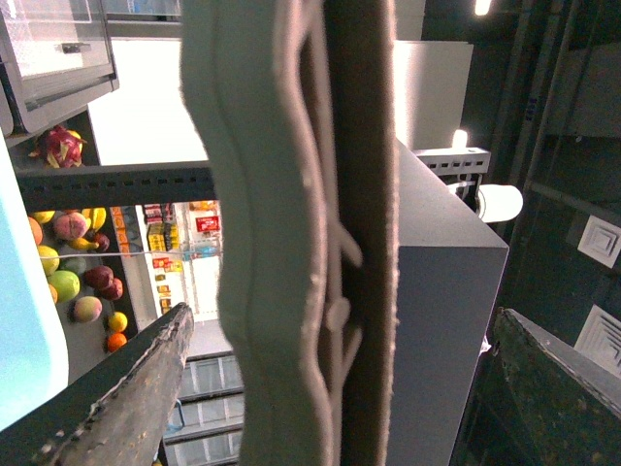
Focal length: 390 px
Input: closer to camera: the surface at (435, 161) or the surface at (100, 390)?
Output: The surface at (100, 390)
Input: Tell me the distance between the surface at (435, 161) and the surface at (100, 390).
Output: 732 millimeters
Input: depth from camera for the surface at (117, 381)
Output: 70 millimeters
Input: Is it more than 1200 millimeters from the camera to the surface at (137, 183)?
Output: No
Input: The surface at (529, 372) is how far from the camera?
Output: 86 millimeters
